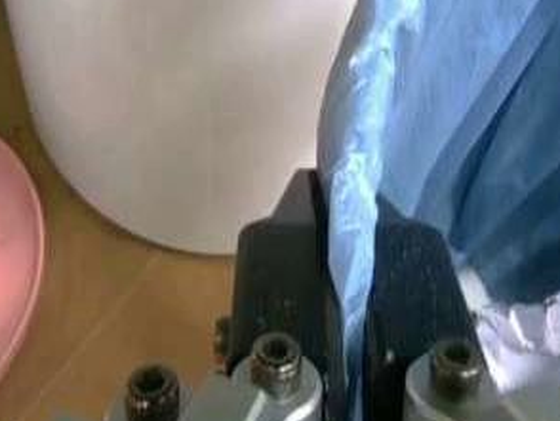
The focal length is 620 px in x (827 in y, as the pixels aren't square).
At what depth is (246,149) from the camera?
17.02 inches

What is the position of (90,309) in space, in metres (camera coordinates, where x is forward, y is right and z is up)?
(0.485, -0.148, -0.058)

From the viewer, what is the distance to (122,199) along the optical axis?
0.483 metres

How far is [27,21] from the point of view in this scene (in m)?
0.424

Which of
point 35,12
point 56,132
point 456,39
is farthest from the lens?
point 56,132

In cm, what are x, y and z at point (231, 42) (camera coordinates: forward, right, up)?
(36.8, -2.8, 7.5)

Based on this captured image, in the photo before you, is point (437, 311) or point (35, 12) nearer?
point (437, 311)

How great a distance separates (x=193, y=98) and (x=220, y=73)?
0.026 metres

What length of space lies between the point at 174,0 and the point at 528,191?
20.7 centimetres

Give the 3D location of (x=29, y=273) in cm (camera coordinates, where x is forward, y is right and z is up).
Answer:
(46.7, -18.8, -3.6)

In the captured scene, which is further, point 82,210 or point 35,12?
point 82,210

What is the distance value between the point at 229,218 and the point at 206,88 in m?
0.108

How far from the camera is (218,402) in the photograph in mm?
80

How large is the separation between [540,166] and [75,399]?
35.2 cm

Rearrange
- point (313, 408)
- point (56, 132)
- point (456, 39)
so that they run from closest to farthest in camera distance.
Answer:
point (313, 408) < point (456, 39) < point (56, 132)

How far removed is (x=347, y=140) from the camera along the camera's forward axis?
10.3 centimetres

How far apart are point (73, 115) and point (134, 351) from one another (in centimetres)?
14.2

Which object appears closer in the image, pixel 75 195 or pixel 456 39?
pixel 456 39

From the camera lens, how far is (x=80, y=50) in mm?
402

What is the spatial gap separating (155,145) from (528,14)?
0.967 ft

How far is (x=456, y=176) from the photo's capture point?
237 millimetres

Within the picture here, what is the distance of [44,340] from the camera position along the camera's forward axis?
1.540 feet

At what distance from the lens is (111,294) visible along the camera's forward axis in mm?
493
